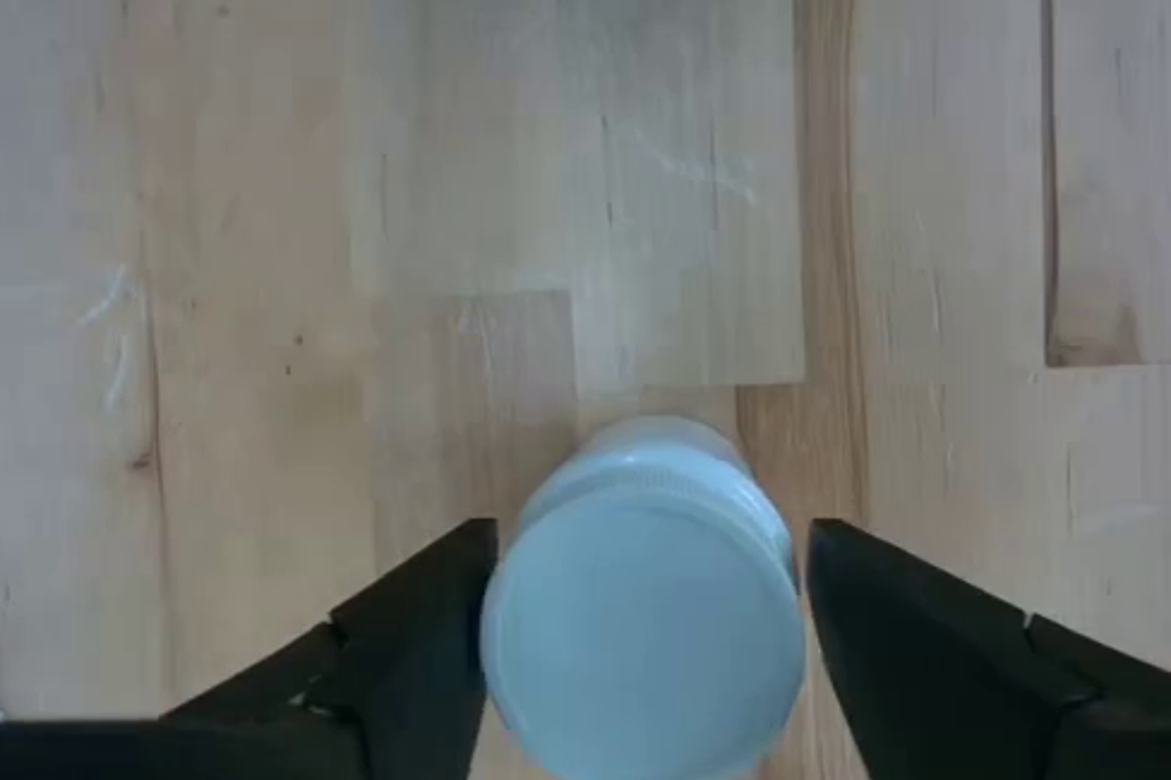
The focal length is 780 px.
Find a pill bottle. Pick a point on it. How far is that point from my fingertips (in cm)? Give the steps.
Where the fingertips would meet: at (672, 559), depth ~ 10.9 cm
Pill bottle: at (644, 637), depth ~ 8.2 cm
Forward = object depth - fingertip depth = 8.2 - 10.9 = -2.7 cm
Right of the fingertips ~ -0.5 cm
Down from the fingertips ~ 0.4 cm
Total distance = sqrt(forward**2 + right**2 + down**2) = sqrt((-2.7)**2 + (-0.5)**2 + 0.4**2) = 2.8 cm
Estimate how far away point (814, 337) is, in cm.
14.8
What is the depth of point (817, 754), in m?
0.154
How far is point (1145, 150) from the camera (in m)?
0.139
